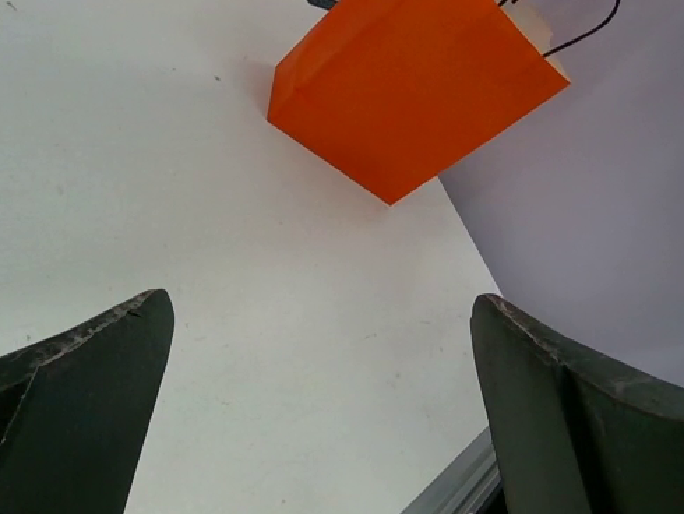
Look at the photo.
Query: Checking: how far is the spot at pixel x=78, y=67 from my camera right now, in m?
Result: 0.471 m
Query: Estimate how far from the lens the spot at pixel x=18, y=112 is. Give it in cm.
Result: 41.1 cm
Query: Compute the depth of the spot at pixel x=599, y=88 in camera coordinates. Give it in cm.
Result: 78.4 cm
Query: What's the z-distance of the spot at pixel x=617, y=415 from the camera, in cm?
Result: 7.2 cm
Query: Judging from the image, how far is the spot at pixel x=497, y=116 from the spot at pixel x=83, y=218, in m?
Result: 0.440 m
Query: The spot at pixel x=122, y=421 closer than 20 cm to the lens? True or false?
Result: true
